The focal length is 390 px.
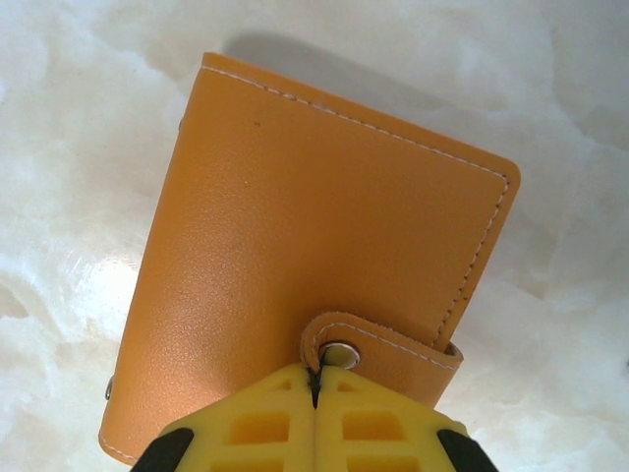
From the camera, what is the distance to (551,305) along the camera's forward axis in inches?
4.18

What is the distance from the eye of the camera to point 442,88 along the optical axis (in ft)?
0.30

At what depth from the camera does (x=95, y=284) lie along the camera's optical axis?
0.345 feet

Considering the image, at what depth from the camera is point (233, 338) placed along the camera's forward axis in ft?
0.29

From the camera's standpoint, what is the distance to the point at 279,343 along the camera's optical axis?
0.09 meters

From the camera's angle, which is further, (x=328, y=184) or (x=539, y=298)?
(x=539, y=298)

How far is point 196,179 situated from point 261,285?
27mm

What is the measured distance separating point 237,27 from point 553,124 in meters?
0.08

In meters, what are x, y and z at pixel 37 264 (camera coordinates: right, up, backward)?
(-0.075, -0.006, -0.104)

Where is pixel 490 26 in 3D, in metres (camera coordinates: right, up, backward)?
(0.041, 0.049, -0.088)

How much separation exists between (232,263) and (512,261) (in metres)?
0.07

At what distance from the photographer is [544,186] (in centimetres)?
9.8

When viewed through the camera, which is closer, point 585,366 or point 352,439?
point 352,439

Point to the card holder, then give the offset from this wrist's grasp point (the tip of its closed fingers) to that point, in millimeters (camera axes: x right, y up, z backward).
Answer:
(314,216), offset (-1, 40, 12)

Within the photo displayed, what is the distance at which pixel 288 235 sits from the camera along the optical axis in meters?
0.08

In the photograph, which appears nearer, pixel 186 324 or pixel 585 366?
pixel 186 324

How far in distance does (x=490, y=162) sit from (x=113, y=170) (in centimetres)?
8.9

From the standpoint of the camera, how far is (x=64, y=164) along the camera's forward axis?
9.7 centimetres
